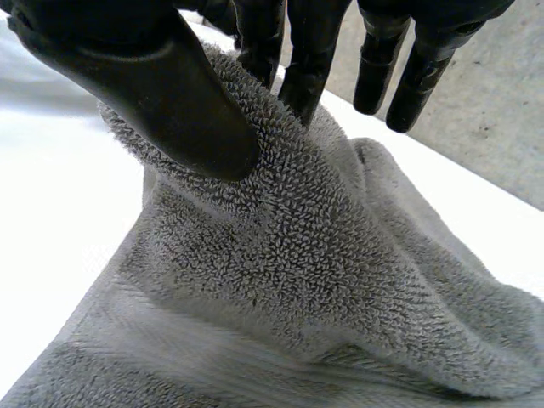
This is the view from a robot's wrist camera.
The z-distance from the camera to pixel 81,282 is 32.0 cm.
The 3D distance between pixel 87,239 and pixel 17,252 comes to 6.2 cm.
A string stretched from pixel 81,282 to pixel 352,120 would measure 55.2 cm.
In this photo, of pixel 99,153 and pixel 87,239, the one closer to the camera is pixel 87,239.
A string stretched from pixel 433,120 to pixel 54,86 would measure 66.7 cm.
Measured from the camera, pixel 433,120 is 65.4 cm away.
